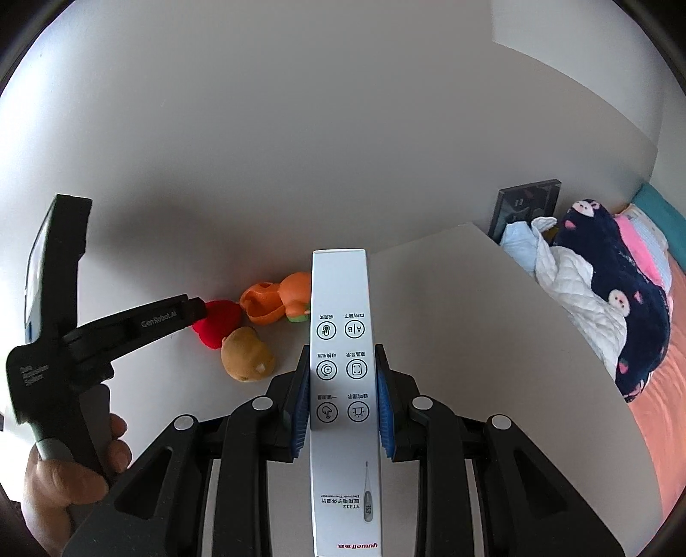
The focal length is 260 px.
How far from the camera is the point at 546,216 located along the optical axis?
1.039ft

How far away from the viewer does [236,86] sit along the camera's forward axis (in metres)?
0.118

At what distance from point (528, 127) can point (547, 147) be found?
0.224 feet

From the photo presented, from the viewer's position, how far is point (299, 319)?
0.660 feet

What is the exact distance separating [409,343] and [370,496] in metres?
0.129

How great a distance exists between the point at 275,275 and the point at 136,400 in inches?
7.48

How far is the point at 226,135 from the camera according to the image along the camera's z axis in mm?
139

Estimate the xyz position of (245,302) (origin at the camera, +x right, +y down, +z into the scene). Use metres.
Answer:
(-0.084, 0.011, 0.213)

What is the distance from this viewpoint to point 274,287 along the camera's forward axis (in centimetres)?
21.5

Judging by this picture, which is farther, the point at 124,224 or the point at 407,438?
the point at 124,224

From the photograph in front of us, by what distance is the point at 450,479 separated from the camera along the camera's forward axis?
0.047m

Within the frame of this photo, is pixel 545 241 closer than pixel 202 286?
No

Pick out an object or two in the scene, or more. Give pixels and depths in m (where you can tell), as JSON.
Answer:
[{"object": "bed", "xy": [656, 407]}, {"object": "white thermometer box", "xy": [341, 343], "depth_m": 0.107}, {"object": "brown potato-shaped toy", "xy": [247, 354], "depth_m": 0.174}]

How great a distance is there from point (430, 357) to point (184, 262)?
8.31 inches

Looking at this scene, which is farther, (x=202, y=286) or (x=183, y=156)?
(x=202, y=286)

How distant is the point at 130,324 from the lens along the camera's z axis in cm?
9.7

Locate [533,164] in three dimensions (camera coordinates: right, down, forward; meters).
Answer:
(0.250, -0.165, 0.251)

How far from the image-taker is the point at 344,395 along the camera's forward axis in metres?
0.097
